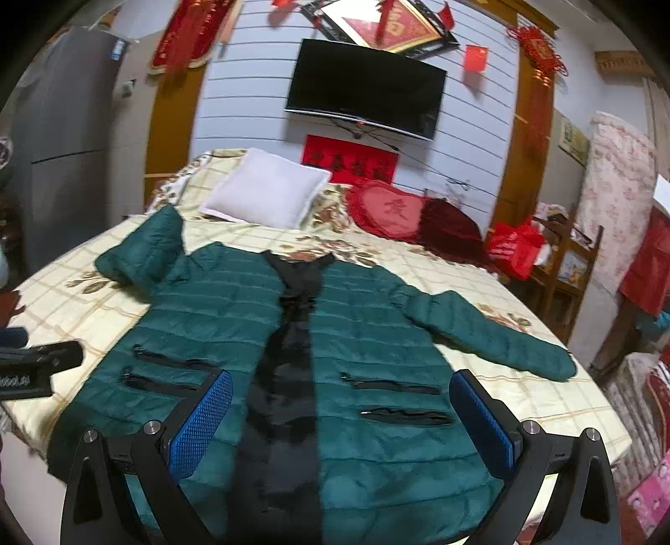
Operator: distance from pixel <532, 426> to pixel <174, 263>?
[A] 942 mm
[B] 504 mm
[C] 1758 mm
Robot: B
Operator: distance from pixel <320, 461> to pixel <411, 200>?
[A] 1295 mm
[B] 13620 mm
[C] 2837 mm
[D] 6216 mm
Robot: A
Operator: distance from pixel <304, 385> to pixel <444, 269>?
[A] 730 mm
[B] 1240 mm
Robot: A
Operator: For this image, is the camera closer to pixel <304, 385> or not, when compared with pixel <174, 263>?
[A] No
[B] Yes
Robot: B
Operator: How far back from the lens is pixel <320, 461>?
[A] 98 mm
[B] 332 mm
[C] 611 mm
[D] 181 mm
Robot: D
Operator: Give the depth of pixel <532, 426> relative to the camera.
[A] 28 mm
[B] 58 mm
[C] 13 mm
[D] 120 mm
Robot: B
